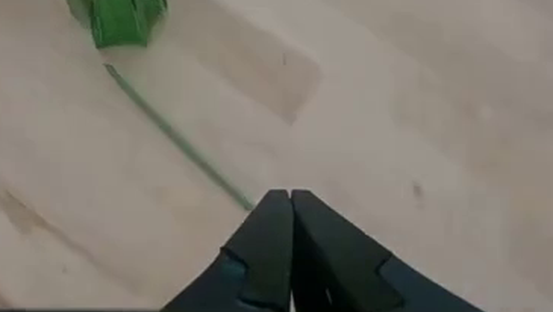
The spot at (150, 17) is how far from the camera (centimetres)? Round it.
32 cm
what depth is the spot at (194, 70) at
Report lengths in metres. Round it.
0.33 m
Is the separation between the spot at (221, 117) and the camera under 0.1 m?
nope
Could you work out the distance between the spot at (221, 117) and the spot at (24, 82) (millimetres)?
132 mm
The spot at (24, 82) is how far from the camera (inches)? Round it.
12 in
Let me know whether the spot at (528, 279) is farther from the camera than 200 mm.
yep
